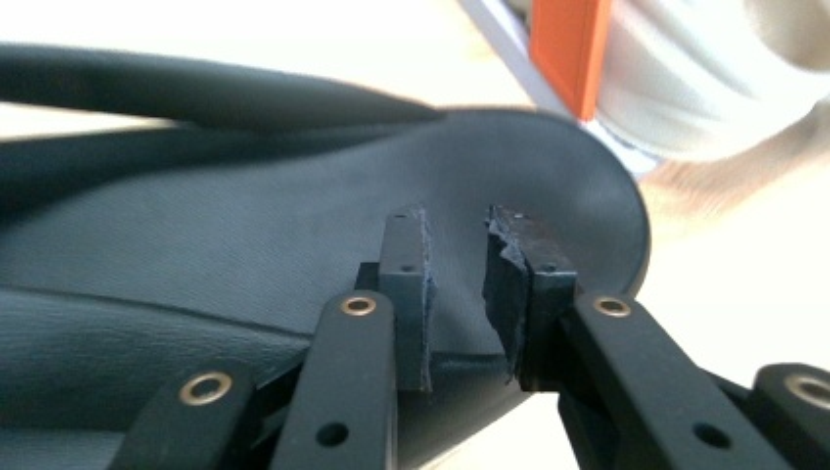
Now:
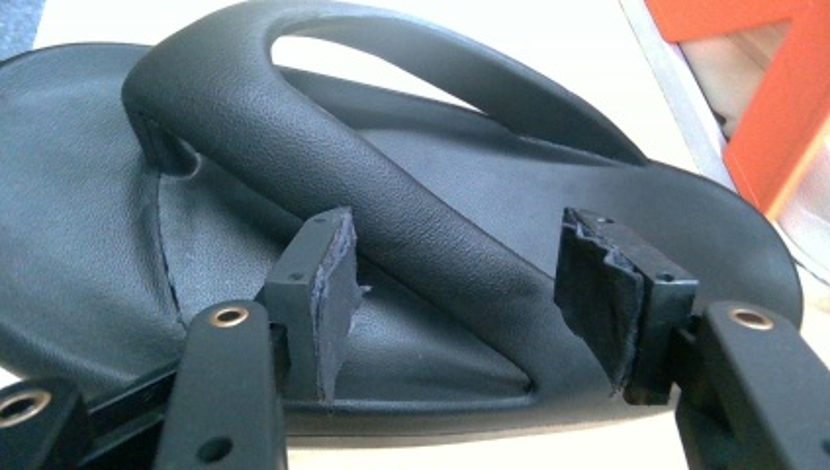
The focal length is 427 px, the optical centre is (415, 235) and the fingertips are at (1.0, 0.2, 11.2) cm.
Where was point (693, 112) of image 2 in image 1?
[490, 15]
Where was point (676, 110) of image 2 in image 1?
[475, 19]
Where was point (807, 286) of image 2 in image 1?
[641, 172]
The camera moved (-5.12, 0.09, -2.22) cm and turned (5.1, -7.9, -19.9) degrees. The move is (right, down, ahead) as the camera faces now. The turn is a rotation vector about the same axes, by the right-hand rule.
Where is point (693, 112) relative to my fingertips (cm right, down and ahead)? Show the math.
Same point in image 1: (490, 15)
Lens distortion: small
Without the rotation = (490, 15) rotated by (-5.1, 7.9, 19.9) degrees = (613, 100)
Disparity in x = 613 - 693 = -80 px
Pixels from centre = 613 - 415 = 198 px
Depth = (focal length * move right - pixels from centre * move ahead) / disparity = (427 * (-5.12) - 198 * (-2.22)) / (-80) = (-2186.24 - (-439.56)) / (-80) = -1746.68 / (-80) = 21.8 cm
Right of the camera: about 14.4 cm
Down from the camera: about -6.4 cm
From the fingertips = (right, down, depth) - fingertips = (14.4, -6.4, 21.8) - (1.0, 0.2, 11.2) = (13.4, -6.6, 10.6) cm
Between the fingers? no
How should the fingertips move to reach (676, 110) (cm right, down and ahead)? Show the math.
Same point in image 1: (475, 19)
Lens distortion: small
Without the rotation = (475, 19) rotated by (-5.1, 7.9, 19.9) degrees = (597, 100)
Disparity in x = 597 - 676 = -79 px
Pixels from centre = 597 - 415 = 182 px
Depth = (focal length * move right - pixels from centre * move ahead) / disparity = (427 * (-5.12) - 182 * (-2.22)) / (-79) = (-2186.24 - (-404.04)) / (-79) = -1782.2 / (-79) = 22.6 cm
Right of the camera = (x - centre x) * depth / focal length = (676 - 415) * 22.6 / 427 = 13.8 cm
Down from the camera = (y - centre y) * depth / focal length = (110 - 235) * 22.6 / 427 = -6.6 cm
From the fingertips = (right, down, depth) - fingertips = (13.8, -6.6, 22.6) - (1.0, 0.2, 11.2) = (12.8, -6.8, 11.4) cm
Between the fingers? no
